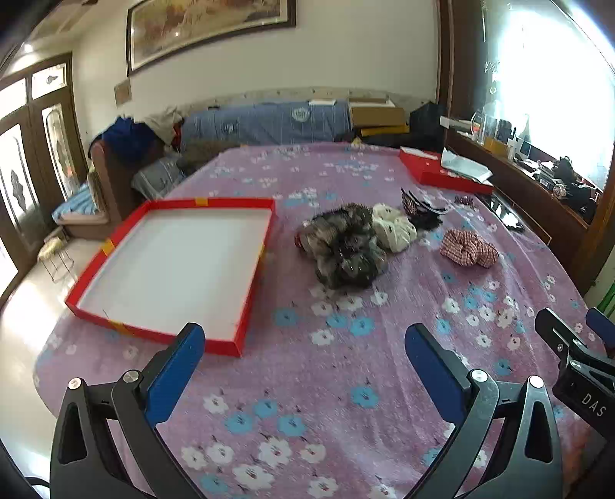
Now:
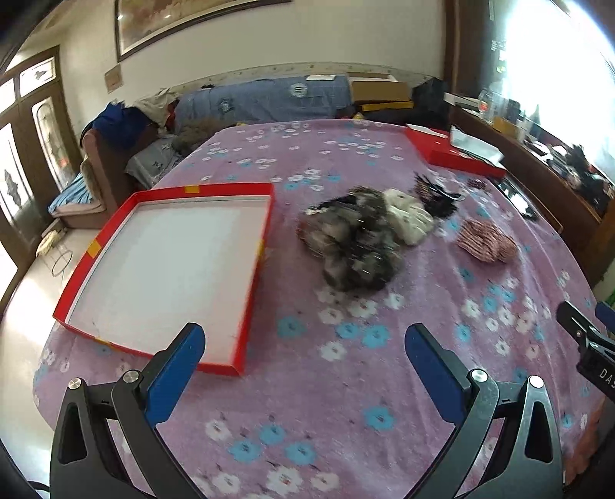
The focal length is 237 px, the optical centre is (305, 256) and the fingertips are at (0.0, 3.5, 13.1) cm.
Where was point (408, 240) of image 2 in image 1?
[393, 248]
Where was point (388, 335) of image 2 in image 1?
[373, 325]
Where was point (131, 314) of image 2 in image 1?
[142, 304]
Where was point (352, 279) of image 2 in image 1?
[341, 277]
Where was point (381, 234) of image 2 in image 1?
[366, 238]
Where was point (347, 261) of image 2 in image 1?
[336, 261]
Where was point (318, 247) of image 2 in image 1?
[312, 249]
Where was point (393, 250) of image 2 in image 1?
[378, 254]
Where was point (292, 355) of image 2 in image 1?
[287, 340]
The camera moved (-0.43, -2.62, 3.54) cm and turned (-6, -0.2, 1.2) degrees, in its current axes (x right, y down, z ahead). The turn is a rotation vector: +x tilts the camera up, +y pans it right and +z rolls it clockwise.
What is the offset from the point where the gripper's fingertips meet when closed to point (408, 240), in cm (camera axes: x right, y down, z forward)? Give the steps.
In image 1: (393, 248)
Lens distortion: small
With the camera's turn undone = (393, 248) rotated by (6, 0.2, -1.2) degrees = (394, 221)
Parallax in y = 221 - 240 = -19 px
Pixels from centre = 221 - 256 = -35 px
Depth = (focal length * move down - pixels from centre * move ahead) / parallax = (237 * (-2.62) - (-35) * 3.54) / (-19) = (-620.94 - (-123.9)) / (-19) = -497.04 / (-19) = 26.2 cm
Right of the camera ≈ 12.2 cm
Down from the camera ≈ -1.9 cm
From the fingertips = (right, down, depth) - fingertips = (12.2, -1.9, 26.2) - (0.0, 3.5, 13.1) = (12.2, -5.4, 13.1) cm
Would the fingertips close on that exact spot? no
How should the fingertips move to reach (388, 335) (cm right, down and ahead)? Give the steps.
In image 1: (373, 325)
Lens distortion: small
With the camera's turn undone = (373, 325) rotated by (6, 0.2, -1.2) degrees = (373, 297)
Parallax in y = 297 - 335 = -38 px
Pixels from centre = 297 - 256 = 41 px
Depth = (focal length * move down - pixels from centre * move ahead) / parallax = (237 * (-2.62) - 41 * 3.54) / (-38) = (-620.94 - 145.14) / (-38) = -766.08 / (-38) = 20.2 cm
Right of the camera ≈ 7.7 cm
Down from the camera ≈ 7.3 cm
From the fingertips = (right, down, depth) - fingertips = (7.7, 7.3, 20.2) - (0.0, 3.5, 13.1) = (7.7, 3.8, 7.1) cm
Would the fingertips close on that exact spot? no
